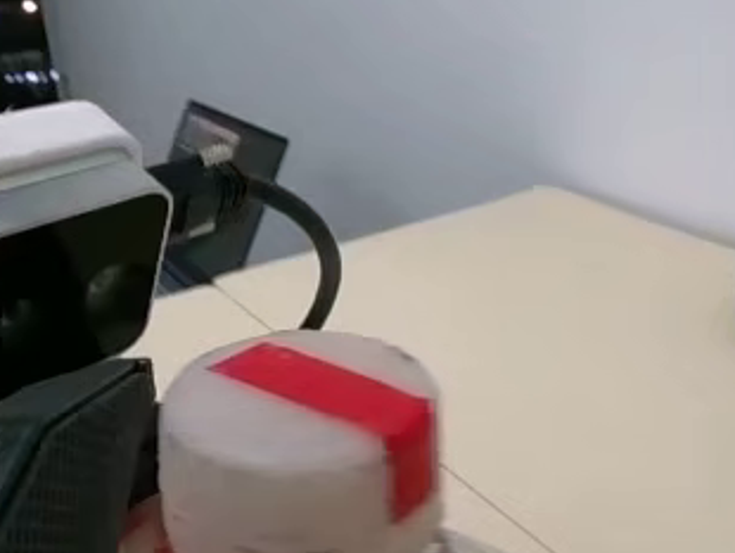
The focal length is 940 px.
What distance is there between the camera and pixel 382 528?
4.62 inches

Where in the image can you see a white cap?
[295, 461]

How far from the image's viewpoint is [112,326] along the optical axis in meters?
0.17

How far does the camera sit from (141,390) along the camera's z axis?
97 mm

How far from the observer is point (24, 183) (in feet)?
0.48

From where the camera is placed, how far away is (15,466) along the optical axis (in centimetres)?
7.1

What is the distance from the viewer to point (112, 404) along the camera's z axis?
8.8cm

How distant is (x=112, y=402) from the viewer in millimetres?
88

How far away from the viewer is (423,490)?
12.1cm
